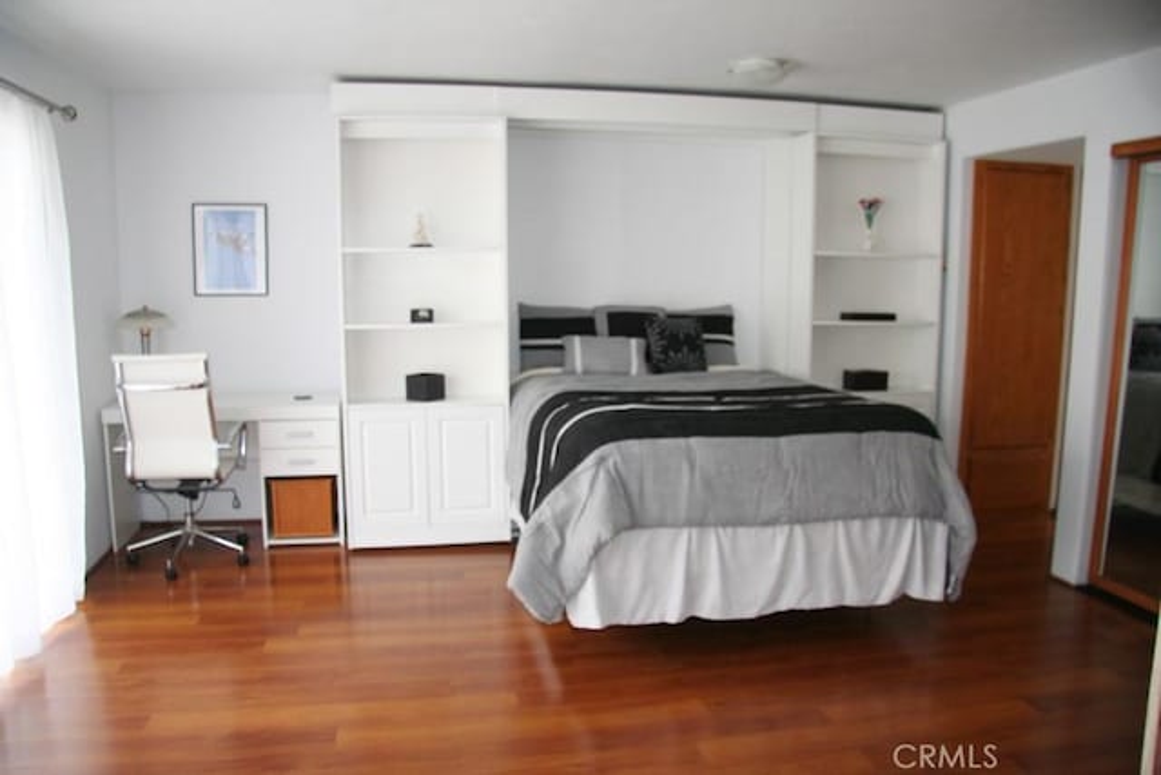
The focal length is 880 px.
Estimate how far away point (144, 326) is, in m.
4.359
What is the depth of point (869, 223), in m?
5.088
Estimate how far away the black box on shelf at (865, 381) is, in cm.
509.0
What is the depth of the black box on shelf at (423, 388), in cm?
450.0
